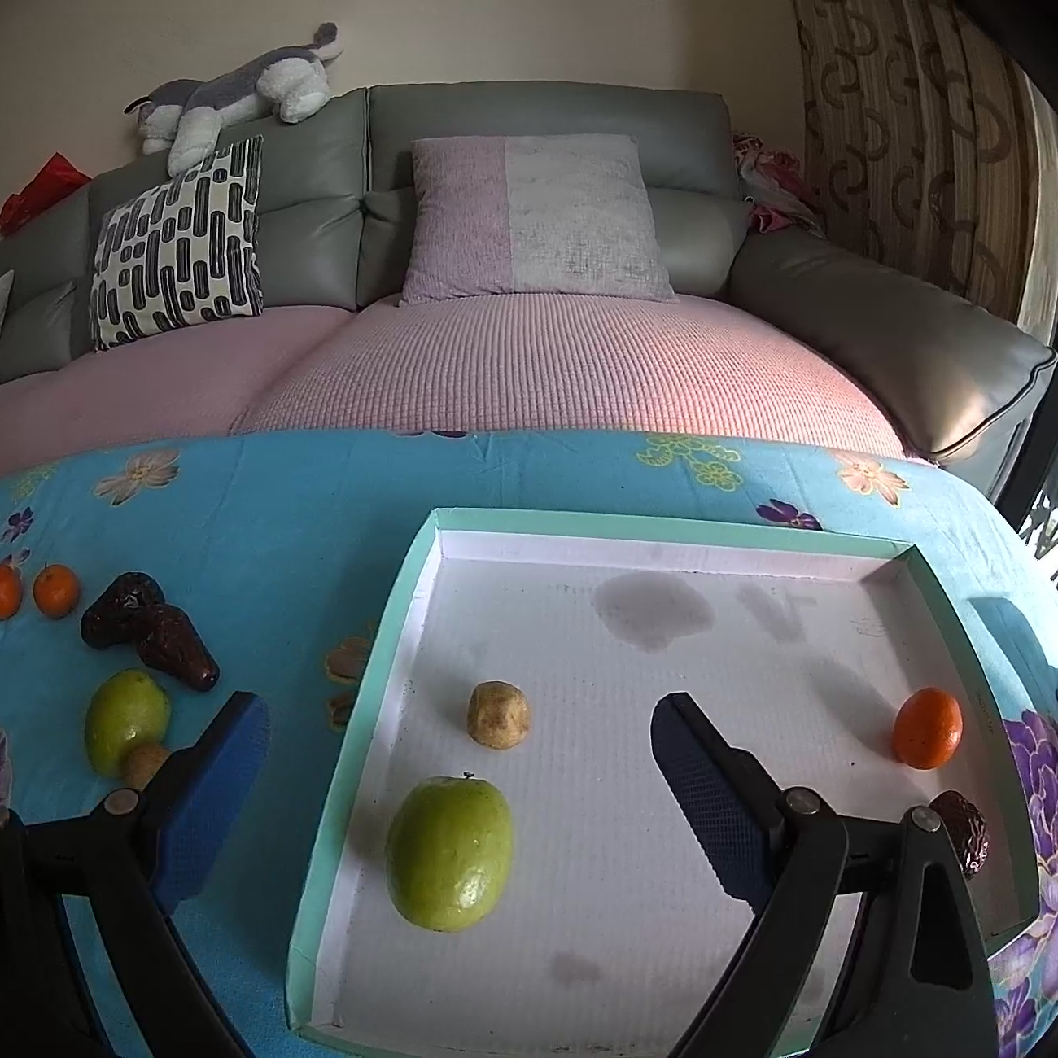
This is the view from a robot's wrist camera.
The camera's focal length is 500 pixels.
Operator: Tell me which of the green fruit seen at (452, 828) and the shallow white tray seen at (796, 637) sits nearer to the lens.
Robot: The green fruit.
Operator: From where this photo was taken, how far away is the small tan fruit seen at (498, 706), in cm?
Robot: Approximately 17 cm.
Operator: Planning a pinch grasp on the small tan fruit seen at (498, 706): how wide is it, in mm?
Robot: Approximately 23 mm.
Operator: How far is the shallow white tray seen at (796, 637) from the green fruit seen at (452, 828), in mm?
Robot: Approximately 188 mm.
